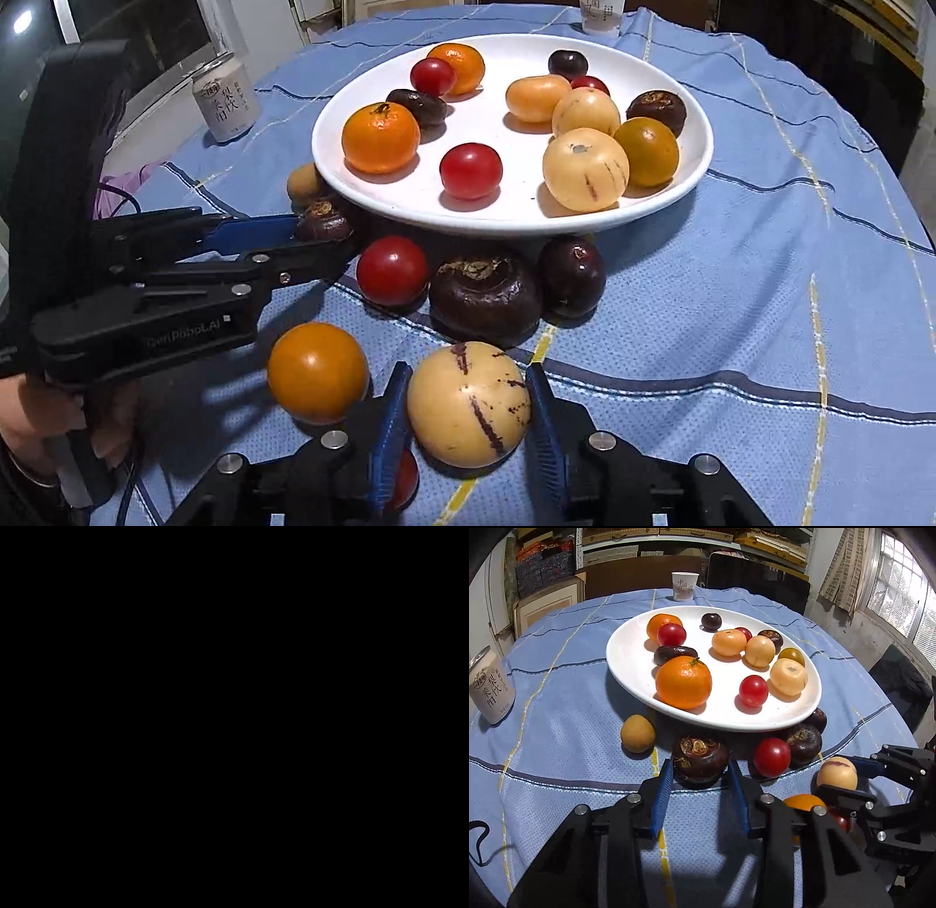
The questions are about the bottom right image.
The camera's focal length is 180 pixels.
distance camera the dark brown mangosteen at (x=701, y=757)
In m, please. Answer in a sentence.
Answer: The z-distance from the camera to the dark brown mangosteen at (x=701, y=757) is 0.111 m.
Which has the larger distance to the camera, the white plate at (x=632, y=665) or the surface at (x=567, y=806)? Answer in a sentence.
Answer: For the white plate at (x=632, y=665) versus the surface at (x=567, y=806), the deeper object is the white plate at (x=632, y=665).
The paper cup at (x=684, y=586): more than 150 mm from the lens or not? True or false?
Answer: true
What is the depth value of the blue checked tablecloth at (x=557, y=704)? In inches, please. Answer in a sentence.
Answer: The blue checked tablecloth at (x=557, y=704) sits 5.8 in from the camera.
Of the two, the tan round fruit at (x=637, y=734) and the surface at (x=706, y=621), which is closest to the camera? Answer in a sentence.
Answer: In this photo, of the tan round fruit at (x=637, y=734) and the surface at (x=706, y=621), the one closer to the camera is the tan round fruit at (x=637, y=734).
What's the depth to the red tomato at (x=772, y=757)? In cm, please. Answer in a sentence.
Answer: The red tomato at (x=772, y=757) is at a depth of 11.7 cm.
